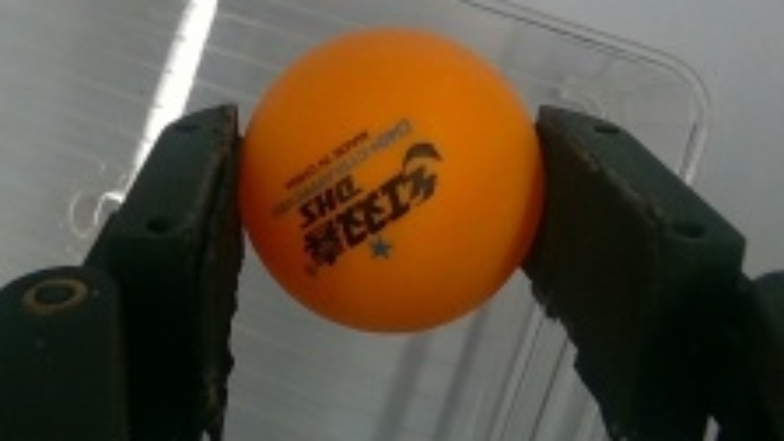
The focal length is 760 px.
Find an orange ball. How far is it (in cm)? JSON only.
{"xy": [390, 166], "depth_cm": 7.8}
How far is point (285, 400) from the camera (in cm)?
22.1
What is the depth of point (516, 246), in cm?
8.4
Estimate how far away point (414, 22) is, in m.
0.215
